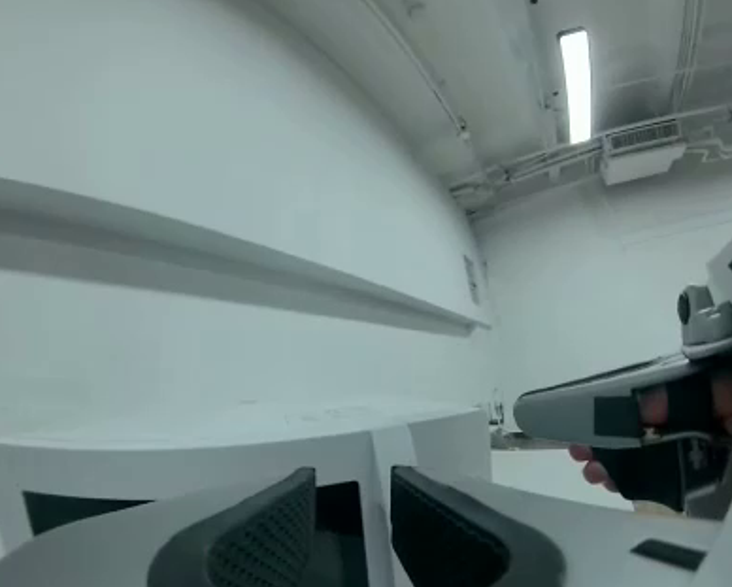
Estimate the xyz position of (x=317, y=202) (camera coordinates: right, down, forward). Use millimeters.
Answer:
(-199, -384, 1178)

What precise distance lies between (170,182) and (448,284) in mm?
2065

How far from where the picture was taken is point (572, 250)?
3.055 m

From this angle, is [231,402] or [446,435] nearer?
[446,435]

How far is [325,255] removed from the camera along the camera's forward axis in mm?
1130

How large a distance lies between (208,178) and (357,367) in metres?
1.020

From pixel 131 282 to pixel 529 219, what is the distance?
4.030 m

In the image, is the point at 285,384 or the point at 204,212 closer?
the point at 204,212

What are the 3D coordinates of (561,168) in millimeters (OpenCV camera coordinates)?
(2427, -1608, 3110)

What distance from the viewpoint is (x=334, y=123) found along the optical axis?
1.493 meters

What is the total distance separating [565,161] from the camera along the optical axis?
276.1 centimetres

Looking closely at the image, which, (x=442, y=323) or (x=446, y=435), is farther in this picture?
(x=442, y=323)

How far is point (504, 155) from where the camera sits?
3.029 metres

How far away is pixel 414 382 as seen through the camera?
177.1 centimetres

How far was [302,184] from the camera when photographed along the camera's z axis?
1.129 meters

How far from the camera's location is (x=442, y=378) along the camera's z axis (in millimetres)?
2162

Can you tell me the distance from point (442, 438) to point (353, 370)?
1154 mm
